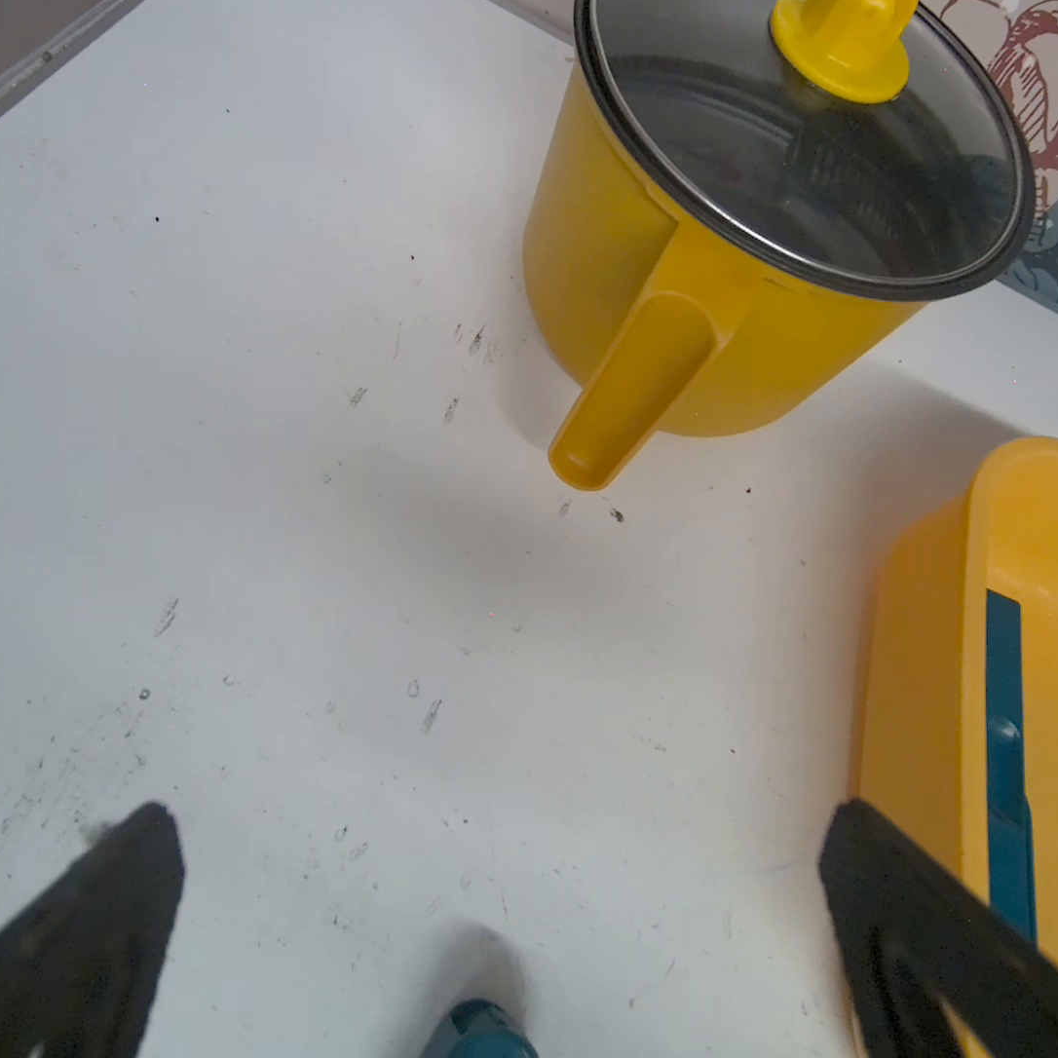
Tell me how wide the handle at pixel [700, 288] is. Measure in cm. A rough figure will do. 3 cm
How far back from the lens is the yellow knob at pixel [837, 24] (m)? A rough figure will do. 0.20 m
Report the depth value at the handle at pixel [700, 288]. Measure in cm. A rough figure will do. 19 cm
